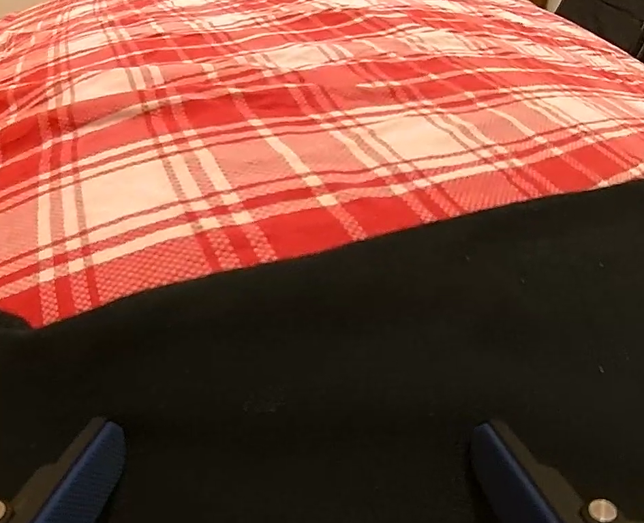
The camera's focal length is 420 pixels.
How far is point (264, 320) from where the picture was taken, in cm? 11.9 centimetres.
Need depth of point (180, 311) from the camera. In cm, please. 11.6 centimetres.
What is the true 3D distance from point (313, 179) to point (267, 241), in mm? 48 millimetres.
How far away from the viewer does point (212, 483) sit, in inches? 3.5 inches.
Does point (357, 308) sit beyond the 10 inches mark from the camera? Nope.
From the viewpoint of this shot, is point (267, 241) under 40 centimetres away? Yep.
